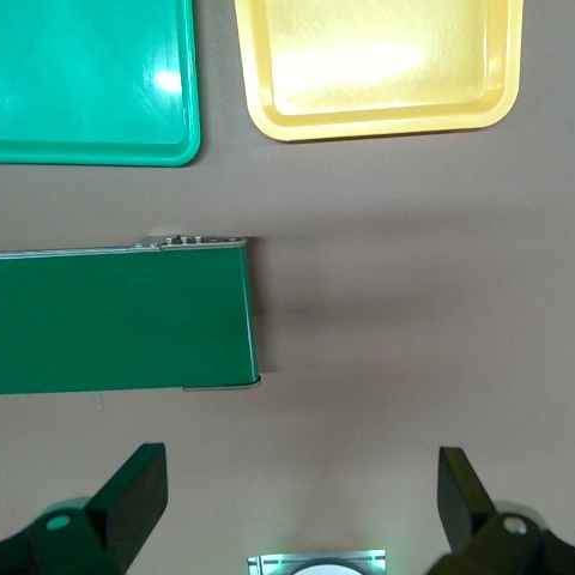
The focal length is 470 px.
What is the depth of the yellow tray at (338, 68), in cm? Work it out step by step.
True size ≈ 26.4 cm
Opposite edges: (243, 70), (519, 70)
Size in pixels = 519 - 243 = 276 px
Depth = focal length * true size / size in pixels = 470 * 26.4 / 276 = 45.0 cm
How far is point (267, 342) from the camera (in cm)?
55.3
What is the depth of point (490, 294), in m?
0.539
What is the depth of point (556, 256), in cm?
52.6
